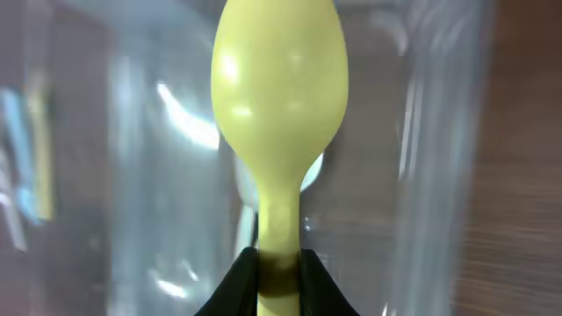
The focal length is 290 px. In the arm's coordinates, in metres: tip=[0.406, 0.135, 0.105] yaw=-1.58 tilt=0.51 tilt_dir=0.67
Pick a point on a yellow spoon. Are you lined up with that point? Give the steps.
Yellow spoon: at (279, 55)
Spot straight below the gripper: (277, 261)
Gap right in the image ≈ 0.006 m
Gap up in the image ≈ 0.062 m
Image right, in the arm's axes = (cos(yaw), sin(yaw)) = (cos(-1.58), sin(-1.58)) = (-0.009, -1.000)
Image up, in the arm's axes = (-sin(yaw), cos(yaw)) = (1.000, -0.009)
Move = gap right × image right + gap up × image up = 0.006 × (-0.009, -1.000) + 0.062 × (1.000, -0.009) = (0.062, -0.007) m
Target = tip + move = (0.406, 0.135) + (0.062, -0.007) = (0.468, 0.128) m
Length of the move = √(0.062² + (-0.007)²) = 0.062 m
Lined up (within 0.02 m)? 0.062 ≥ 0.02, so no
